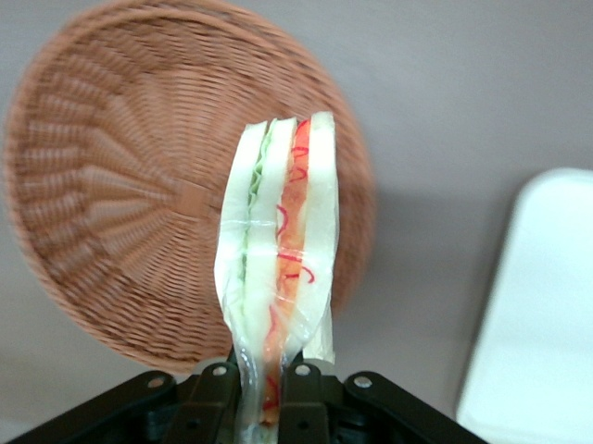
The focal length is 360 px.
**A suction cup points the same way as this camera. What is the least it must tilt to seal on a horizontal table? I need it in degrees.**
Roughly 15 degrees

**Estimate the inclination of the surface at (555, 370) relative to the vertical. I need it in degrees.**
Roughly 90 degrees

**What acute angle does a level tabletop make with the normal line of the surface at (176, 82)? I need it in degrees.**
Roughly 84 degrees

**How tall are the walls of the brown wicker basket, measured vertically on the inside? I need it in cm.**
Roughly 4.8cm

